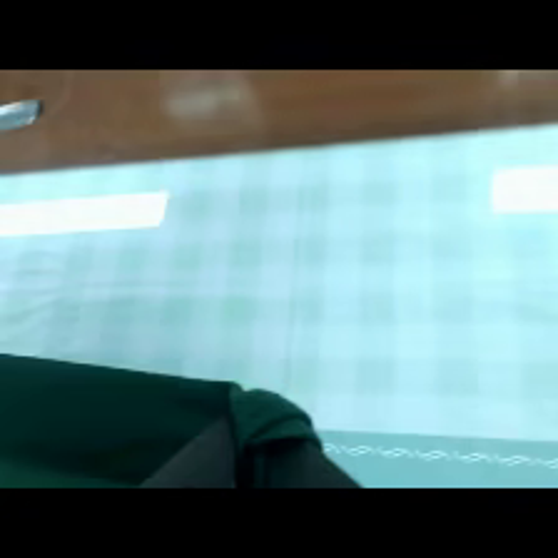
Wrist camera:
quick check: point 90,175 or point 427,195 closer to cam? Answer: Point 427,195
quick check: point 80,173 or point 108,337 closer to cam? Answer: Point 108,337
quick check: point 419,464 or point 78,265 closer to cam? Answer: Point 419,464
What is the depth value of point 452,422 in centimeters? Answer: 55.9 cm
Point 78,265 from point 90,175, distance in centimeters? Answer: 15.4 cm
